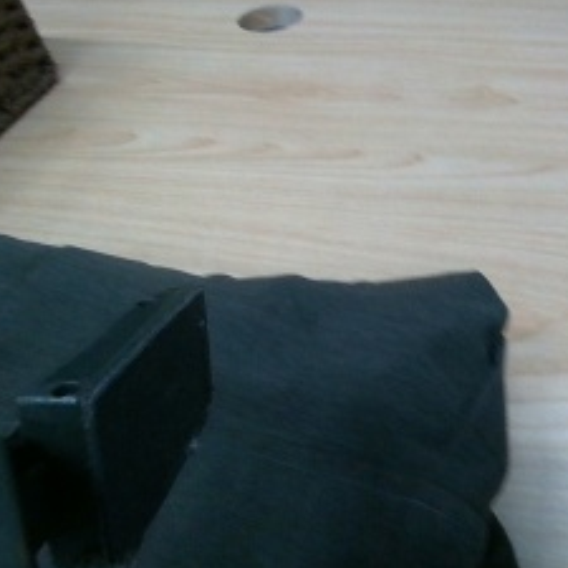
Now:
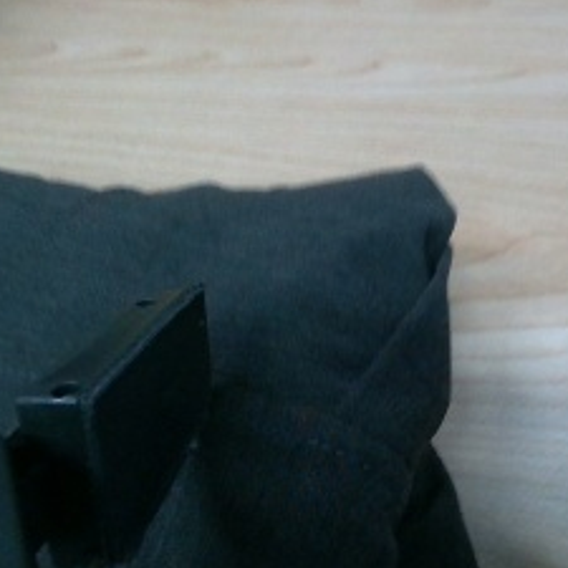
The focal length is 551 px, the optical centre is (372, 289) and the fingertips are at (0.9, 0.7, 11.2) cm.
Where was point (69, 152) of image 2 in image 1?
[153, 234]
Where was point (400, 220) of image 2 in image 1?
[465, 317]
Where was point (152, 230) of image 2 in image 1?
[253, 317]
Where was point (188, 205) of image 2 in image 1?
[279, 293]
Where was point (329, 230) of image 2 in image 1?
[407, 324]
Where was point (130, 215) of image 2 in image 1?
[232, 303]
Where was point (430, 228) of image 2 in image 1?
[489, 324]
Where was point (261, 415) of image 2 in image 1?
[372, 479]
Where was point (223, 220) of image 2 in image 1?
[312, 309]
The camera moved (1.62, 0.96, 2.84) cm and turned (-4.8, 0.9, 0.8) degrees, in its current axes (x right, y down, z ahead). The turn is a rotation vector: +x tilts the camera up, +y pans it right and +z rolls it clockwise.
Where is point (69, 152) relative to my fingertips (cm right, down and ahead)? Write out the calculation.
Match in image 1: (153, 234)
Lens distortion: small
Without the rotation = (153, 234) rotated by (4.8, -0.9, -0.8) degrees = (139, 190)
Parallax in x = 139 − 69 = 70 px
Pixels from centre = 139 − 372 = -233 px
Depth = (focal length × move right − pixels from centre × move ahead) / parallax = (551 × 1.62 − (-233) × 2.84) / 70 = (892.62 − (-661.72)) / 70 = 1554.34 / 70 = 22.2 cm
Right of the camera = (x − centre x) × depth / focal length = (69 − 372) × 22.2 / 551 = -12.2 cm
Down from the camera = (y − centre y) × depth / focal length = (152 − 289) × 22.2 / 551 = -5.5 cm
Offset = (right, down, depth) − fingertips = (-12.2, -5.5, 22.2) − (0.9, 0.7, 11.2) = (-13.1, -6.2, 11.0) cm
Between the fingers? no
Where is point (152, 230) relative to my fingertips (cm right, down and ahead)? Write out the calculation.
Match in image 1: (253, 317)
Lens distortion: small
Without the rotation = (253, 317) rotated by (4.8, -0.9, -0.8) degrees = (244, 273)
Parallax in x = 244 − 152 = 92 px
Pixels from centre = 244 − 372 = -128 px
Depth = (focal length × move right − pixels from centre × move ahead) / parallax = (551 × 1.62 − (-128) × 2.84) / 92 = (892.62 − (-363.52)) / 92 = 1256.14 / 92 = 13.7 cm
Right of the camera = (x − centre x) × depth / focal length = (152 − 372) × 13.7 / 551 = -5.5 cm
Down from the camera = (y − centre y) × depth / focal length = (230 − 289) × 13.7 / 551 = -1.5 cm
Offset = (right, down, depth) − fingertips = (-5.5, -1.5, 13.7) − (0.9, 0.7, 11.2) = (-6.4, -2.2, 2.5) cm
Between the fingers? no
